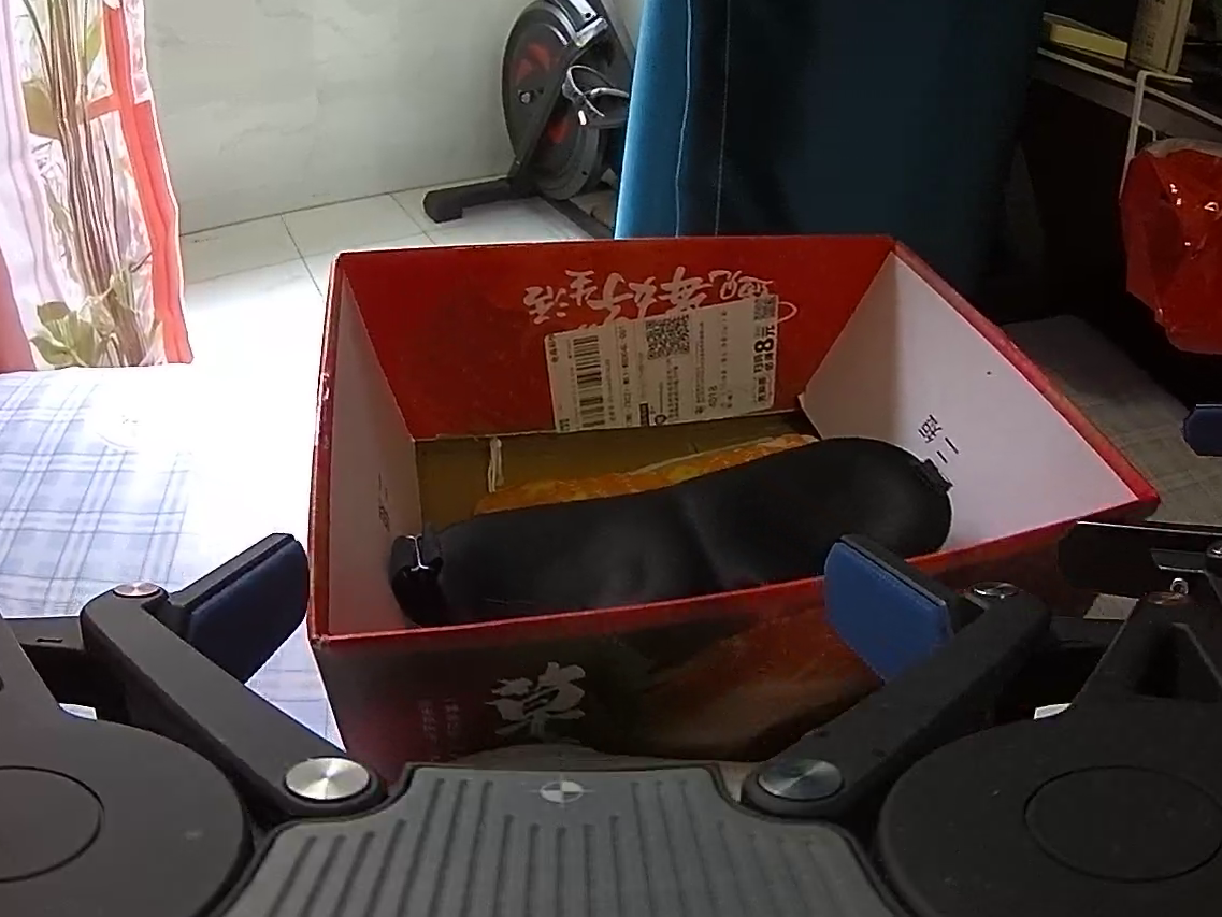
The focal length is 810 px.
Operator: For this image, determine the depth of the white barcode label. Give it in inches. A rough figure will do.
Robot: 17
Operator: How far does the blue-checked cloth lie from the point of view of this shot in inches? A rough figure will do.
Robot: 16
Operator: how long is the white barcode label actually, not in the image
Give it in inches. A rough figure will do.
Robot: 5
